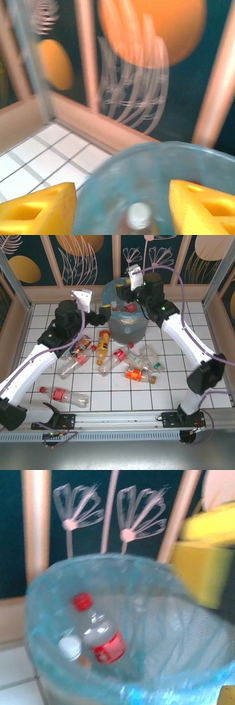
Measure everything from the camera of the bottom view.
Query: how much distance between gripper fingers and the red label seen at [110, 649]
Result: 13.2 in away.
